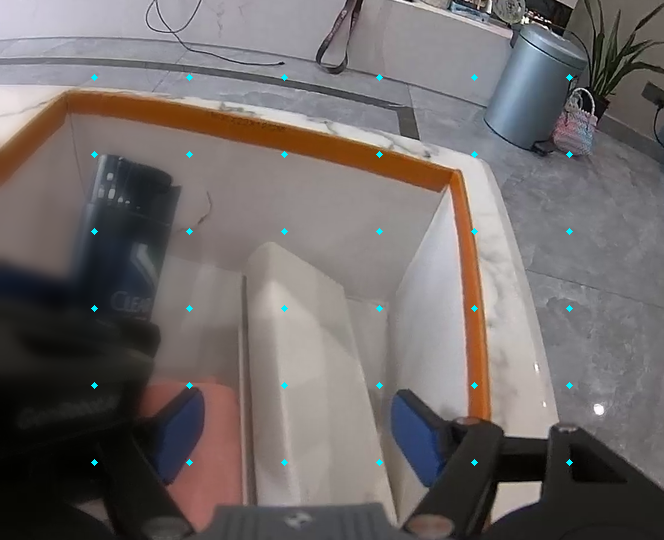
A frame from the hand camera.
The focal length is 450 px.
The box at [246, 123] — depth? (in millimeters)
Somewhere near 211 mm.
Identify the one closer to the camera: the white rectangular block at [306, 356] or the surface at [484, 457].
Pretty sure it's the surface at [484, 457].
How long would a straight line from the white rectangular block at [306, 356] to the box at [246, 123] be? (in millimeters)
Estimated: 115 mm.
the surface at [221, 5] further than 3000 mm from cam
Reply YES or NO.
NO
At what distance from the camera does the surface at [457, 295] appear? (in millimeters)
Around 179 mm.
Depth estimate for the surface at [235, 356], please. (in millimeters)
250 mm.
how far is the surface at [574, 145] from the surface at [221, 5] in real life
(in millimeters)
1375 mm or so.
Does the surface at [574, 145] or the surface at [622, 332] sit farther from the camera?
The surface at [574, 145], it's more distant.
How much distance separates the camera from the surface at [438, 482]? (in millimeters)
That's 70 mm.
